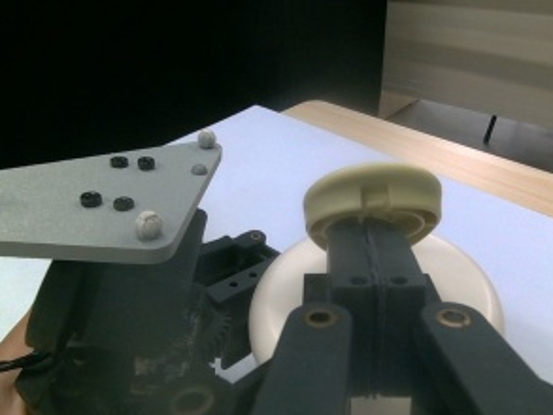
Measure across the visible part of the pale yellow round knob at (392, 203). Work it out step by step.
Real size ≈ 3.4 cm
Opposite edges: (304, 207), (440, 201)
Apparent size = √((440 − 304)² + (207 − 201)²) = 136 px
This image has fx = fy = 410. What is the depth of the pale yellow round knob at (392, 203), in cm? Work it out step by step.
Distance = focal length × real size / apparent size = 410 × 3.4 / 136 = 10.2 cm
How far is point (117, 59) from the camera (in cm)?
69.8
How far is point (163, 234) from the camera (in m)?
0.09
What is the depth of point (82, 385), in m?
0.11
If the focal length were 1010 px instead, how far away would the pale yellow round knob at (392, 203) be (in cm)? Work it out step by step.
Distance = focal length × real size / apparent size = 1010 × 3.4 / 136 = 25.2 cm
